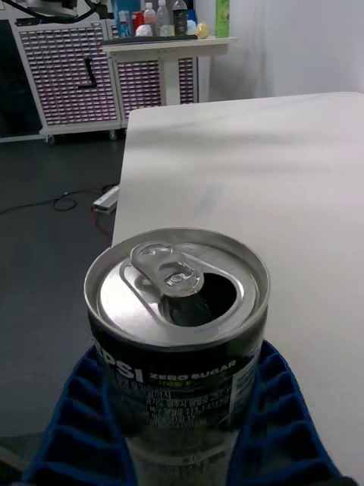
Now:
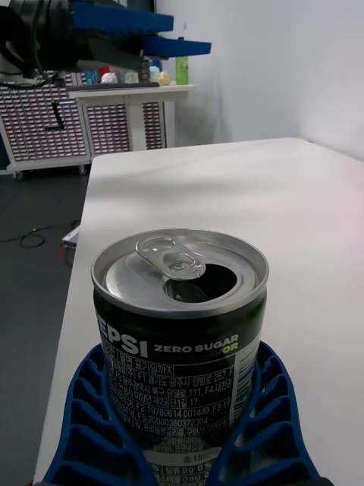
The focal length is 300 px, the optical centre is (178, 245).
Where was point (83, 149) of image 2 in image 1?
[113, 114]
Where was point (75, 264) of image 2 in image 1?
[118, 212]
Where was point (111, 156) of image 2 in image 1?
[148, 110]
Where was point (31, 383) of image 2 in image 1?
[65, 338]
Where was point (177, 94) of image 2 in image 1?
[216, 48]
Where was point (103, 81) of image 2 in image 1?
[137, 34]
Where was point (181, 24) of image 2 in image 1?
out of view
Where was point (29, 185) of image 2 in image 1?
[60, 150]
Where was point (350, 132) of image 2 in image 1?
out of view
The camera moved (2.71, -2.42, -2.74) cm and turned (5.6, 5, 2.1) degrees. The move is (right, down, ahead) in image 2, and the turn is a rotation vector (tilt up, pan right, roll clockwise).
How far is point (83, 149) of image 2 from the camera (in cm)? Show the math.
Match in image 1: (113, 114)
Lens distortion: small
With the camera's turn undone = (113, 114) rotated by (-5.6, -5, -2.1) degrees = (84, 148)
Shift in x = 84 - 83 = 1 px, too small to triangulate
Depth ≈ 338.0 cm
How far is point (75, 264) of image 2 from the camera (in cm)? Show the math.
Match in image 1: (118, 212)
Lens distortion: small
With the camera's turn undone = (118, 212) rotated by (-5.6, -5, -2.1) degrees = (90, 244)
Shift in y = 244 - 264 = -20 px
Pixels from centre = 244 - 245 = -1 px
Depth = (focal length * move down - pixels from centre * move ahead) / shift = (300 * (-2.42) - (-1) * (-2.74)) / (-20) = (-726 - 2.74) / (-20) = -728.74 / (-20) = 36.4 cm
